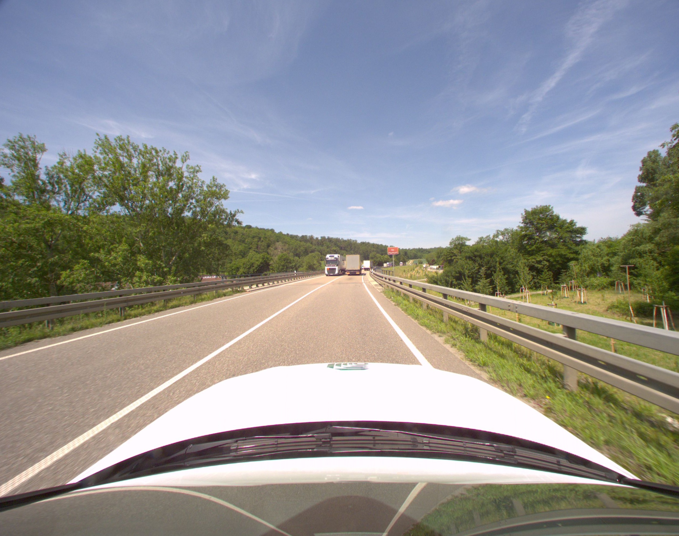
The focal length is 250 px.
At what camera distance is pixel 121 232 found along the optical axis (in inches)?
1145

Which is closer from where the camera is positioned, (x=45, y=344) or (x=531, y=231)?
(x=45, y=344)

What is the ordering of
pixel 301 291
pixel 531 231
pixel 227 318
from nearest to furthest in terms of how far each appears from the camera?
pixel 227 318 < pixel 301 291 < pixel 531 231

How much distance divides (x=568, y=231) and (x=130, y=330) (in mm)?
65601

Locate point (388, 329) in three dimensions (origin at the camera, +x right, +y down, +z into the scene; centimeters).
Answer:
(109, 152, 625)

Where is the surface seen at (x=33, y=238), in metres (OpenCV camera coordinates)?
(-28.52, -2.51, 23.34)

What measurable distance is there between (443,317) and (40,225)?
113ft

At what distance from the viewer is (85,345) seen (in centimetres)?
511

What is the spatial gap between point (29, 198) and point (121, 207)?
8.24 metres

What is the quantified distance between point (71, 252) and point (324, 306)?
1242 inches

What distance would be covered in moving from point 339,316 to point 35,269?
35.3 m

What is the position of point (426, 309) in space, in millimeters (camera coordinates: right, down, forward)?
(2580, 1339, 7974)

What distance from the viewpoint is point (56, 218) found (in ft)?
78.8

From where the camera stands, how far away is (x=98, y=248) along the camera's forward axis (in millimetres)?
32949

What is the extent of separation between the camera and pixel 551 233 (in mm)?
53377

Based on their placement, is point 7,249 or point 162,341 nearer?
point 162,341

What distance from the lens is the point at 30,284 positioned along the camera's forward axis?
2432 centimetres

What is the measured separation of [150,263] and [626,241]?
65141mm

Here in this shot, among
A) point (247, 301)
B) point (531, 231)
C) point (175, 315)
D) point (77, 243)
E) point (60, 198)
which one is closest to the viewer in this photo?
point (175, 315)

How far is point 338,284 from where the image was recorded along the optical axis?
75.9 feet

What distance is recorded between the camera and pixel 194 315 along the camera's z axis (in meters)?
8.35

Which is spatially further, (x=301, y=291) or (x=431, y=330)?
(x=301, y=291)

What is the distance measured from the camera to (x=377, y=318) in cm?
744
